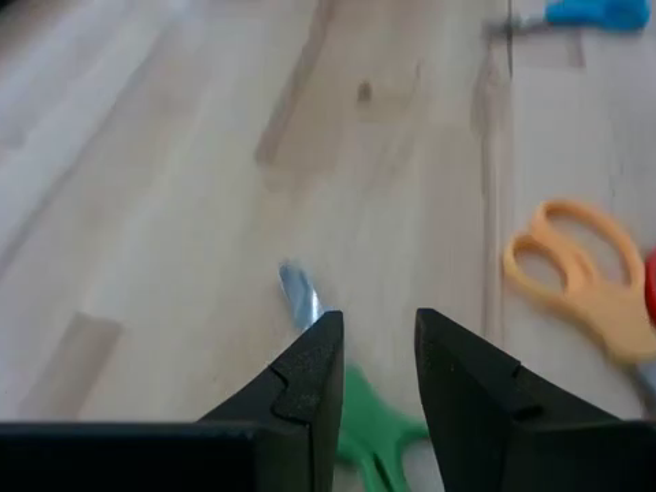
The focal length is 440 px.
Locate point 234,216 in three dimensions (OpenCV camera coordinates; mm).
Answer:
(-45, -14, 213)

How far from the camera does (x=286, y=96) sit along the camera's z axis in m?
0.264

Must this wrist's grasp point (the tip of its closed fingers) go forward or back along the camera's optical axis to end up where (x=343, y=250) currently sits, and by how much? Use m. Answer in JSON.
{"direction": "forward", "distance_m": 0.090}

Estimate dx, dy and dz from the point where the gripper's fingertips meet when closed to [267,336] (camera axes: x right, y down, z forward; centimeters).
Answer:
(-3.7, 1.6, 6.8)

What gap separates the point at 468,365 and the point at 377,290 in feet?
0.370

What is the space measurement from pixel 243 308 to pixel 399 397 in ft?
0.236

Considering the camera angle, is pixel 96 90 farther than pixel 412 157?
Yes

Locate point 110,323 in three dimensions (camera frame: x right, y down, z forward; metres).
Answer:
(-0.090, 0.032, 0.184)

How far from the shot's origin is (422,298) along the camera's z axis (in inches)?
7.21

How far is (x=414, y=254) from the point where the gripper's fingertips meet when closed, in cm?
9.2

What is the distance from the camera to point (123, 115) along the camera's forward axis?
0.261m

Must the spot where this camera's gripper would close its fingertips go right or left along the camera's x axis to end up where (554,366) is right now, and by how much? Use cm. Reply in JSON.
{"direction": "right", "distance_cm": 7.3}

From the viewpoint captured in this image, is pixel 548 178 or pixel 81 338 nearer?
pixel 81 338

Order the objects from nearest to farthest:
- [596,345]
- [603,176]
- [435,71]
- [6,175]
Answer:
[596,345] → [603,176] → [6,175] → [435,71]

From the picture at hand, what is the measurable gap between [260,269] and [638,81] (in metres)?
0.247

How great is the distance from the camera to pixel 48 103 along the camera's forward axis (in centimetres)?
27.0

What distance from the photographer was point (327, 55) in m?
0.286

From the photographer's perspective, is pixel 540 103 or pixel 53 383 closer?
pixel 53 383

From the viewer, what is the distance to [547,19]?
292mm

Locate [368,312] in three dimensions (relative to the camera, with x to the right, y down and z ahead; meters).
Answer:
(0.017, 0.027, 0.181)

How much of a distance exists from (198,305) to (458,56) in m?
0.219

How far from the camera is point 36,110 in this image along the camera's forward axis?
0.877 ft

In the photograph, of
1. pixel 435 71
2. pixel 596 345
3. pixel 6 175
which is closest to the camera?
pixel 596 345

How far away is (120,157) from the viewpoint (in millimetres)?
240

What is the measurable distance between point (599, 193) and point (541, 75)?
9.4 cm

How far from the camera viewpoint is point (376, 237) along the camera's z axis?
202 mm

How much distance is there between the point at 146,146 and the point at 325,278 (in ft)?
0.429
